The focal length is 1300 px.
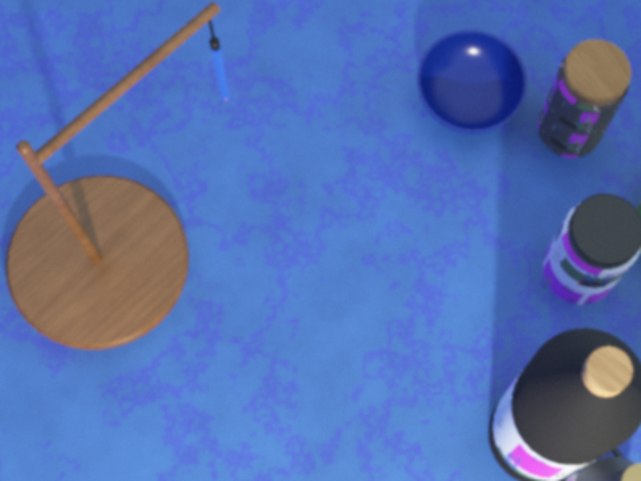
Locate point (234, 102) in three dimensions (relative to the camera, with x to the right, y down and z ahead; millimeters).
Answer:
(-79, -128, 1219)

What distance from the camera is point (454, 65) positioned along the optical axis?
4.008ft

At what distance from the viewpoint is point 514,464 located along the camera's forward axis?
1065 millimetres

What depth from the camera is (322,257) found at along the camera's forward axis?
1.177 meters

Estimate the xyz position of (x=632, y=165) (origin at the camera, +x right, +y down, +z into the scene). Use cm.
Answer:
(29.1, -7.0, 119.8)

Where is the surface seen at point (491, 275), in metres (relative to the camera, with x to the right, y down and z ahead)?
(0.154, 0.032, 1.171)

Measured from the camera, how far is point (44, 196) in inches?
46.51

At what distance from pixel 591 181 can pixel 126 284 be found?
0.430 meters

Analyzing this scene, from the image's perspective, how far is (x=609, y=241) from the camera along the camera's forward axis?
103.9cm

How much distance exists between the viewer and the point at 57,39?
123.8 cm

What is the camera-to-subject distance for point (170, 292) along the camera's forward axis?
3.792 ft

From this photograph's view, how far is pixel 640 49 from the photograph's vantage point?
1231mm

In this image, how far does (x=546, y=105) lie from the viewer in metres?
1.151
